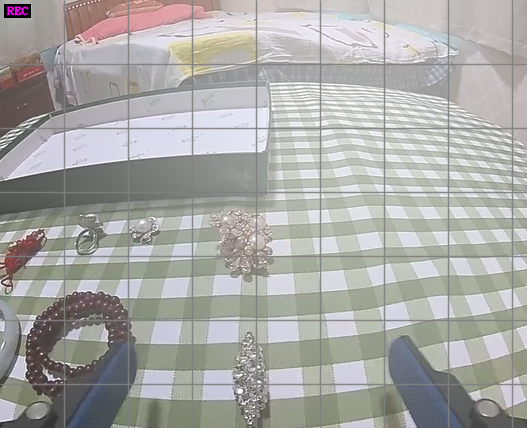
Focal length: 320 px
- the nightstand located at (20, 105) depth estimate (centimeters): 162
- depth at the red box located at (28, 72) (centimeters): 160
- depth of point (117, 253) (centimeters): 19
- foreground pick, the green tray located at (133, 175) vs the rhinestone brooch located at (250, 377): rhinestone brooch
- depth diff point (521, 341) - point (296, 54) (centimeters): -64
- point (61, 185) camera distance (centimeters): 23
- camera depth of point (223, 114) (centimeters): 38
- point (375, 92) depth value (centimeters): 53
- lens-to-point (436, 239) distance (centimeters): 19
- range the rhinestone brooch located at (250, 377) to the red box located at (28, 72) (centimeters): 243
